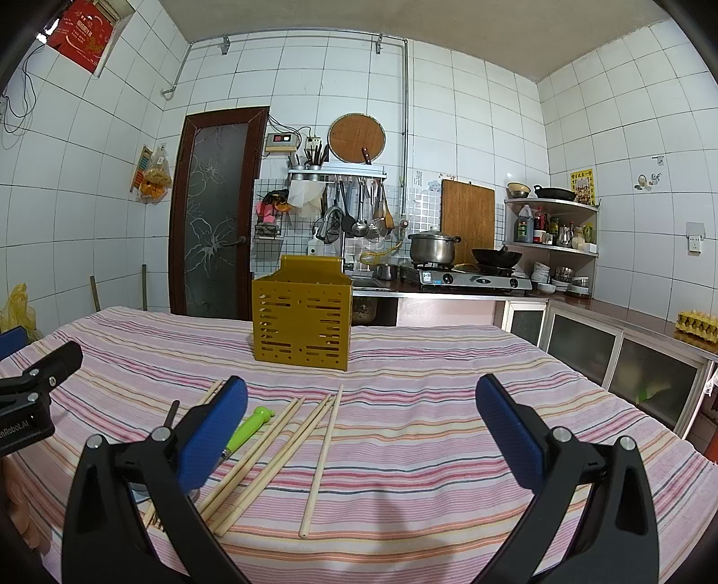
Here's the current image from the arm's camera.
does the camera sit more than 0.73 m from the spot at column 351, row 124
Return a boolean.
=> True
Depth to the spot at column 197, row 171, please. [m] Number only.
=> 1.52
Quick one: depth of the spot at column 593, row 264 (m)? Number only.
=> 1.41
